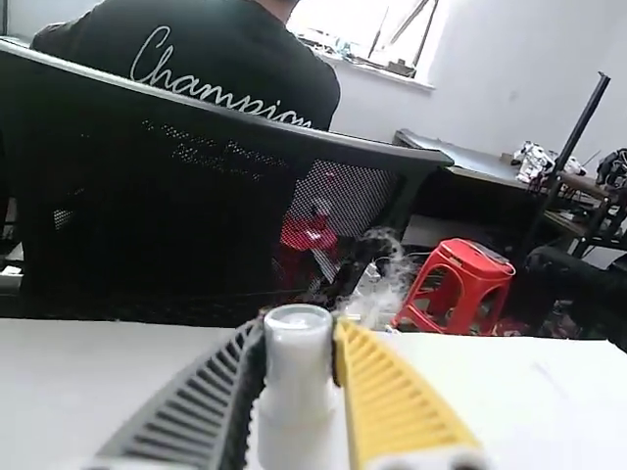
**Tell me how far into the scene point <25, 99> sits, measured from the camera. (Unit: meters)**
Roughly 0.404 meters

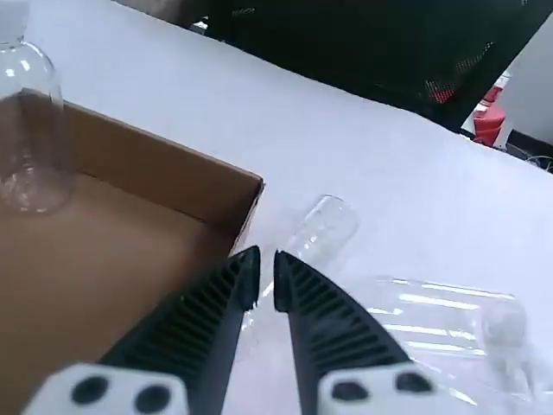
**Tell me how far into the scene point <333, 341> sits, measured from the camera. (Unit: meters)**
Roughly 0.093 meters

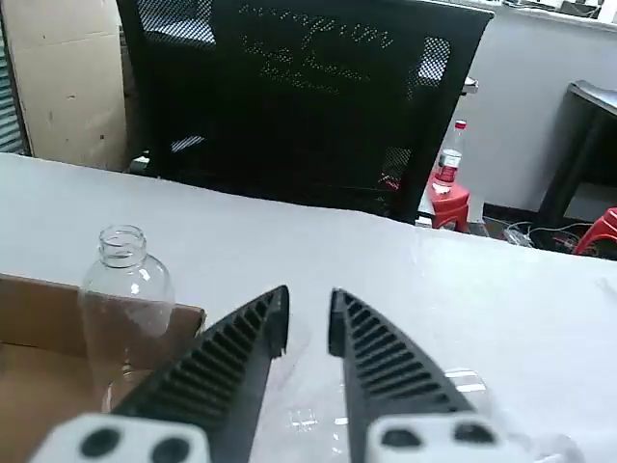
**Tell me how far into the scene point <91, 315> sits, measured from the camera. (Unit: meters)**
Roughly 0.196 meters

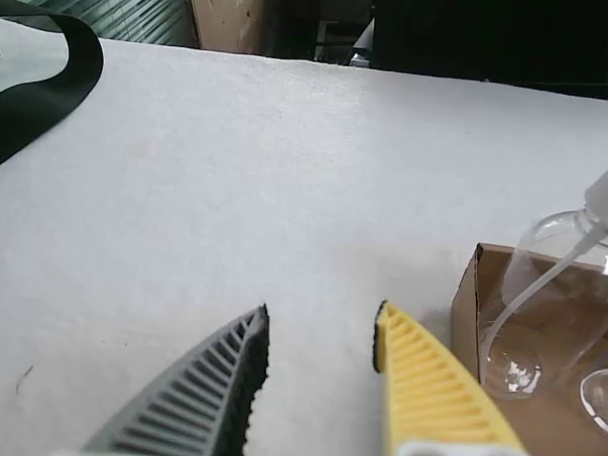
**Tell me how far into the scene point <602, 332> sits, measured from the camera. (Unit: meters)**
Roughly 0.186 meters

